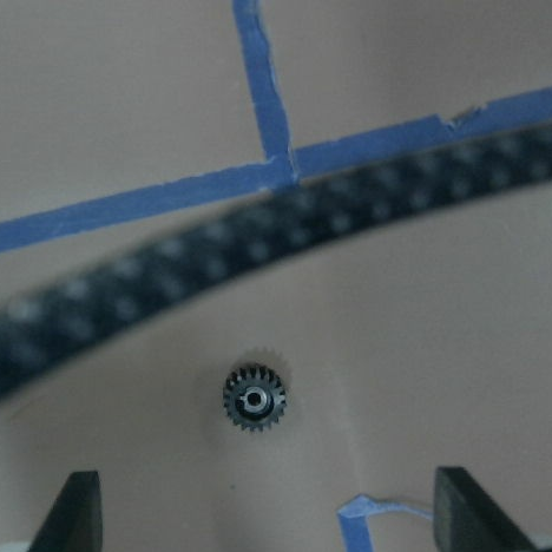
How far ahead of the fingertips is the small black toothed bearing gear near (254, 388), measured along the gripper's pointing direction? about 3.1 cm
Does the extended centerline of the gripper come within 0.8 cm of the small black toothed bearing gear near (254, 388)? no
